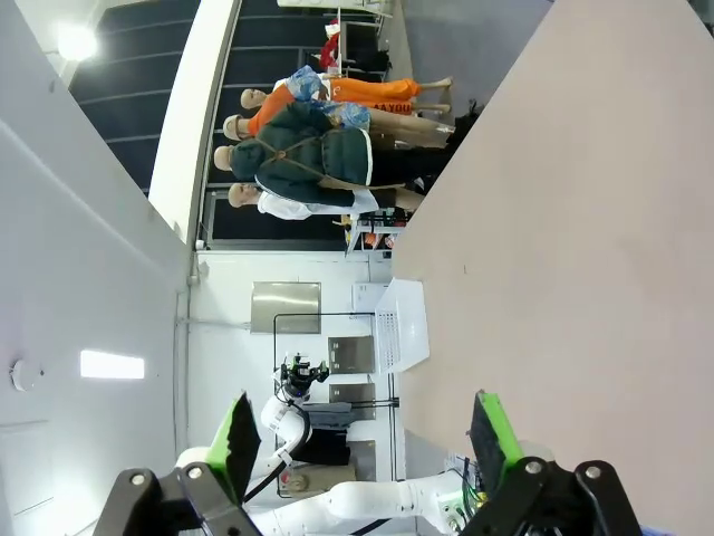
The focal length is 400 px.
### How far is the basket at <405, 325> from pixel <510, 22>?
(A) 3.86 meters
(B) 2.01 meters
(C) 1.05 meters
(B) 2.01 meters

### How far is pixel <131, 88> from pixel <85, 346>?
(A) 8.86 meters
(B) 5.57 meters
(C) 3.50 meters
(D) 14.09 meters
(C) 3.50 meters

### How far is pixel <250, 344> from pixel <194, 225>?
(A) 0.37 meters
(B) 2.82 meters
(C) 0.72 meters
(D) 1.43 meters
(D) 1.43 meters

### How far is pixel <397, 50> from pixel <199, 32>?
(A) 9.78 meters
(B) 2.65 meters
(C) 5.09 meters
(B) 2.65 meters

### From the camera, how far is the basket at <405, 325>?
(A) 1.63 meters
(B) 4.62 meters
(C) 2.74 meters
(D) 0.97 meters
(D) 0.97 meters

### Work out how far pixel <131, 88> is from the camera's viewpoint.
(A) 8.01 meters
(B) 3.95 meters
(B) 3.95 meters

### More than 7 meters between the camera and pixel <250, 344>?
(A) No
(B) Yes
(A) No

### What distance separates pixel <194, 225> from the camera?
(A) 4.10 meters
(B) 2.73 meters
(A) 4.10 meters

